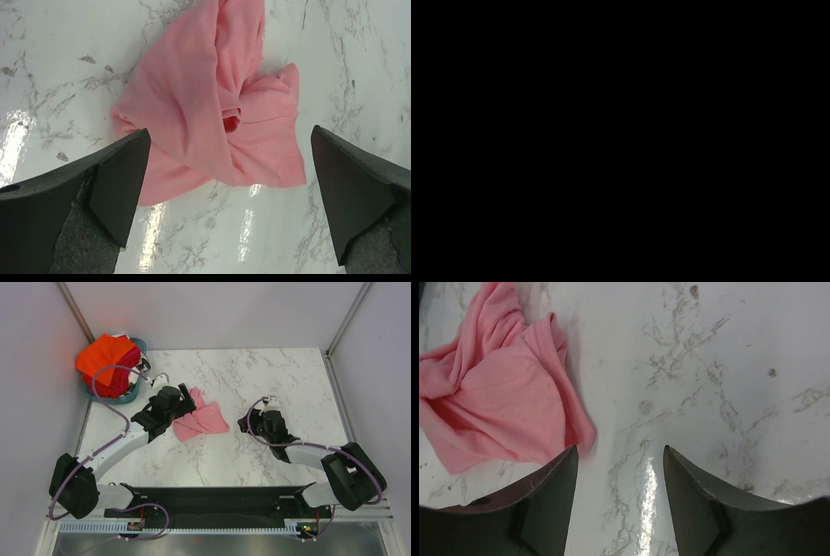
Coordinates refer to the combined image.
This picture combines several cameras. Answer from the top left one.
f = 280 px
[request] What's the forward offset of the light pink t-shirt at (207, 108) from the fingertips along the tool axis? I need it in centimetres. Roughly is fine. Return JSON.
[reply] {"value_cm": 6}
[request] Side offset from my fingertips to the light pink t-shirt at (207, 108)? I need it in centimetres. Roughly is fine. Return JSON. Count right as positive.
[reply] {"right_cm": -2}
